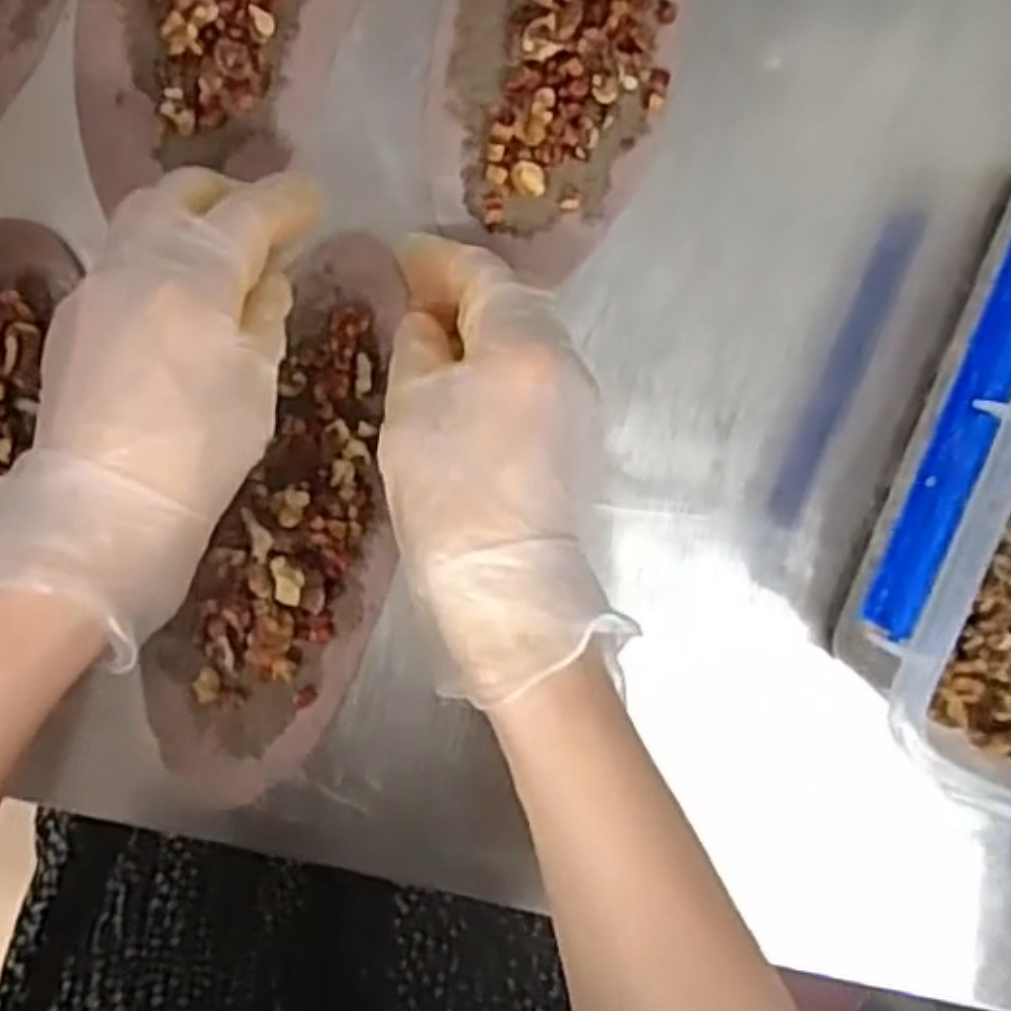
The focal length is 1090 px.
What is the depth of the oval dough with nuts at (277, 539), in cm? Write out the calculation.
Opposite edges: (396, 271), (190, 797)
Physical size ~ 21.3 cm
Size in the image = sqrt((396 - 190)**2 + (797 - 271)**2) = 565 px
Distance = focal length * physical size / size in the image = 1090 * 21.3 / 565 = 41.1 cm
